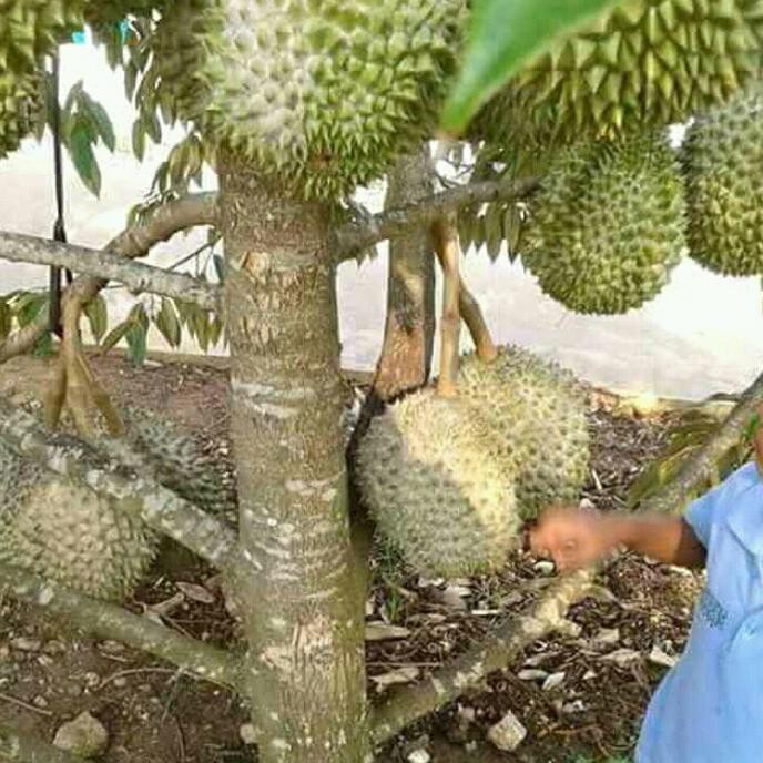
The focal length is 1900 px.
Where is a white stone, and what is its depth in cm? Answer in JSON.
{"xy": [82, 736], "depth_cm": 283.2}
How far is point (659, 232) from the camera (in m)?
2.104
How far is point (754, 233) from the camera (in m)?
2.120
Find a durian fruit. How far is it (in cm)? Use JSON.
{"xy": [439, 486], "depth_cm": 217.7}
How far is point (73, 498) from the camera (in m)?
2.288
